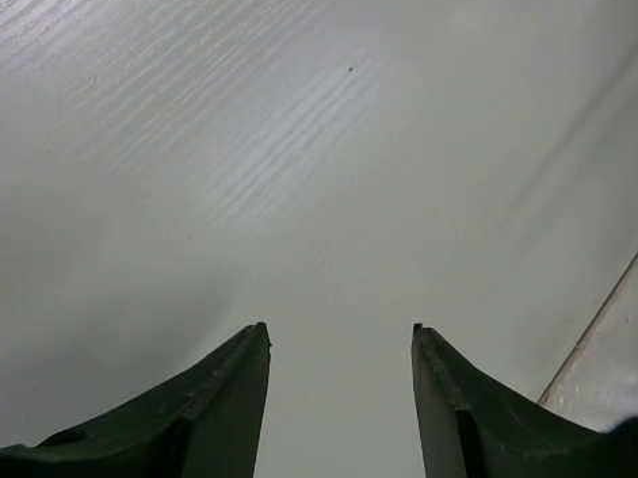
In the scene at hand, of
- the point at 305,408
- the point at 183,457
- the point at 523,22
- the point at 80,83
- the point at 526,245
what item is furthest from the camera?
the point at 526,245

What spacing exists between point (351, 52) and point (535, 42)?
131 millimetres

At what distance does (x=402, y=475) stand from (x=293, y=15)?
26.8 centimetres

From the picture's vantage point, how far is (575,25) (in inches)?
12.16

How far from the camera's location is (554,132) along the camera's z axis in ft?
1.062

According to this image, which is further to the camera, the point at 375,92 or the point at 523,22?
the point at 523,22

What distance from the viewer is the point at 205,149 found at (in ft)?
0.653

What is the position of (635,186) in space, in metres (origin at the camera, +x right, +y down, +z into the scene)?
(0.256, -0.043, 0.411)

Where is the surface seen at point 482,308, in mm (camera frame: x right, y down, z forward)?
(104, 44, 326)

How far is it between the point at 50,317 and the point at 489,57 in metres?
0.233

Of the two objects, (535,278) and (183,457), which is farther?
(535,278)

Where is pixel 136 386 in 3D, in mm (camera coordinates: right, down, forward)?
(-70, 57, 206)

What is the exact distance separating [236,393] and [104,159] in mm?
104

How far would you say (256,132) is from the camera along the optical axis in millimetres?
209

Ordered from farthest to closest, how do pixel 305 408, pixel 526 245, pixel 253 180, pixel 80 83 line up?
1. pixel 526 245
2. pixel 305 408
3. pixel 253 180
4. pixel 80 83

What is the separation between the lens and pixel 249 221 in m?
0.216

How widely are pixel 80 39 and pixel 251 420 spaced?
0.407 ft

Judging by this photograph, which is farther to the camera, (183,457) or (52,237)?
(52,237)

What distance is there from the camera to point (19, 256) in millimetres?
173

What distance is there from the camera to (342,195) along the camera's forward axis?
24.0cm

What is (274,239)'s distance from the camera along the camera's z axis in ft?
0.739

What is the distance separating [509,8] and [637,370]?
1.344ft

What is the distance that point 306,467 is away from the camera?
0.270 metres
